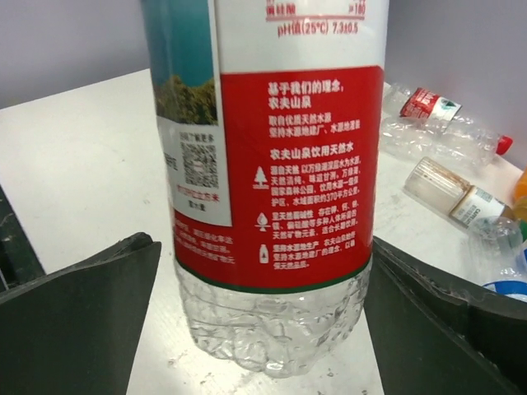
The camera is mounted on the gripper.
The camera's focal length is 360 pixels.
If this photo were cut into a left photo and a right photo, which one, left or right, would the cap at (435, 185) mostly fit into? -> right
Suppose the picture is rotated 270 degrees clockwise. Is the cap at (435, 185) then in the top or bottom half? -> top
